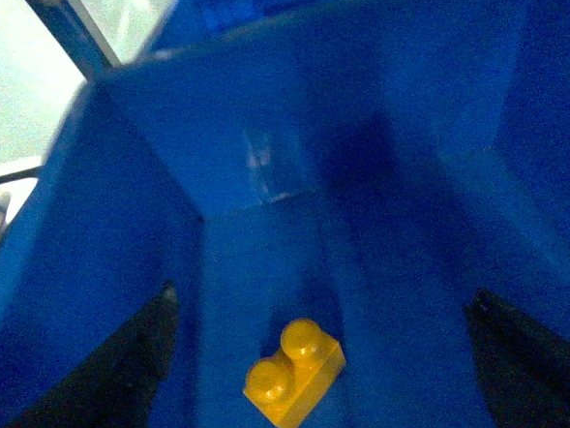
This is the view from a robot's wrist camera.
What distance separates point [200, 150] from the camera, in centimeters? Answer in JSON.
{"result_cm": 36}
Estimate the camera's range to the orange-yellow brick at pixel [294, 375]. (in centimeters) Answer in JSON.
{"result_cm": 24}
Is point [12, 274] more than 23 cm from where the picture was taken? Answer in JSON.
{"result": false}
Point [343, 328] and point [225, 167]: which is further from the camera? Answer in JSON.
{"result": "point [225, 167]"}
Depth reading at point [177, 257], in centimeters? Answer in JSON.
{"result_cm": 34}
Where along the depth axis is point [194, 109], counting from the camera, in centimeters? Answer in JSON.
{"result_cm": 33}
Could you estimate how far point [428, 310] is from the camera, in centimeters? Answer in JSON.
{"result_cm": 30}
